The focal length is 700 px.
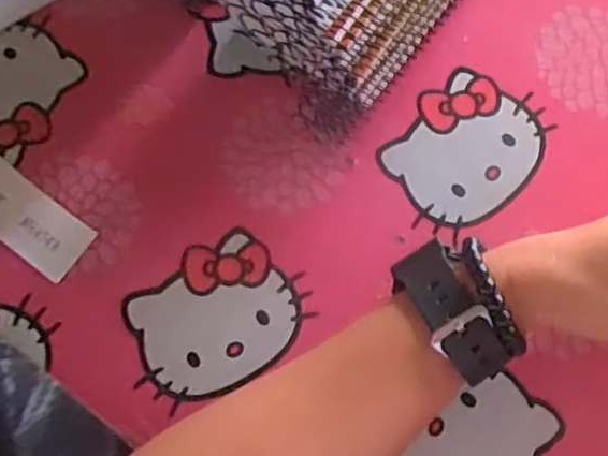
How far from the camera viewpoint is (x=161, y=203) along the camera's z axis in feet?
1.329

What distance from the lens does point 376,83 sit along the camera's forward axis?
0.366 meters

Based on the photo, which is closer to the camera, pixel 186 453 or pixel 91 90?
pixel 186 453

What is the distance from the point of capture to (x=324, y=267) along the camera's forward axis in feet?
1.226

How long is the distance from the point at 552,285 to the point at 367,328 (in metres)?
0.079

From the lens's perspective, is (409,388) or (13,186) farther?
(13,186)

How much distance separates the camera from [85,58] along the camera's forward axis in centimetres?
43.3

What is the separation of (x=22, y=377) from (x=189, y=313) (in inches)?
26.78

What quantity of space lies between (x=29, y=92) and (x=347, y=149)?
0.180 metres

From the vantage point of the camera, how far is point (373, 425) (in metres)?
0.301

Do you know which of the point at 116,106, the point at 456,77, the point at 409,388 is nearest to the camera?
the point at 409,388

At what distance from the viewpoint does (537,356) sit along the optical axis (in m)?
0.334

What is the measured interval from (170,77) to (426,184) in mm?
158

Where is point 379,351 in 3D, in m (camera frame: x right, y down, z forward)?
(0.033, 0.051, 0.296)

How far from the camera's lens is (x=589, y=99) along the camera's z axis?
1.164ft

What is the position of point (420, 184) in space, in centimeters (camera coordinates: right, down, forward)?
(6.2, -2.3, 36.9)

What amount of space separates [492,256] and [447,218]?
0.232 feet

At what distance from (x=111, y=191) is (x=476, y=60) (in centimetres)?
20.9

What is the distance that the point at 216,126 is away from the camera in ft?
1.331

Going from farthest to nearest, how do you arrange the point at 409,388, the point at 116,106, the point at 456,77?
the point at 116,106 > the point at 456,77 > the point at 409,388

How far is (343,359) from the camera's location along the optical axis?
297 mm

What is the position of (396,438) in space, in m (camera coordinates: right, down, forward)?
(0.042, 0.090, 0.309)

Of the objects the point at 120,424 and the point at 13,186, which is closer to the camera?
the point at 120,424
